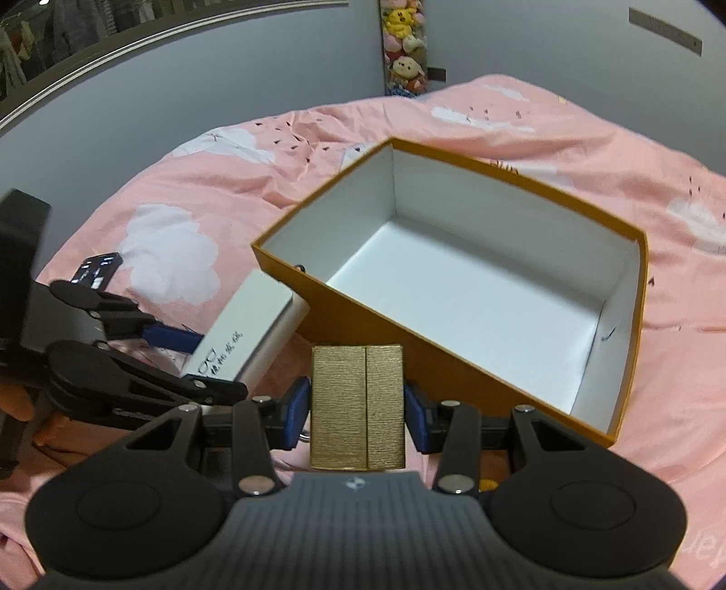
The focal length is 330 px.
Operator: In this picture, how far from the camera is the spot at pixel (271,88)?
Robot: 131.8 cm
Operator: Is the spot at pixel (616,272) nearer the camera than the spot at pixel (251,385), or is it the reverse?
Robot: The spot at pixel (251,385)
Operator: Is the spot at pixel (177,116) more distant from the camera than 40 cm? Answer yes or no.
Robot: Yes
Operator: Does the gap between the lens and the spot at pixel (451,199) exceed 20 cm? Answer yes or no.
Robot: Yes
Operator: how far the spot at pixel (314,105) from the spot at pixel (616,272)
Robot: 170.4 cm
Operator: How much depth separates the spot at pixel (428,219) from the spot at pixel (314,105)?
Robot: 113.7 cm
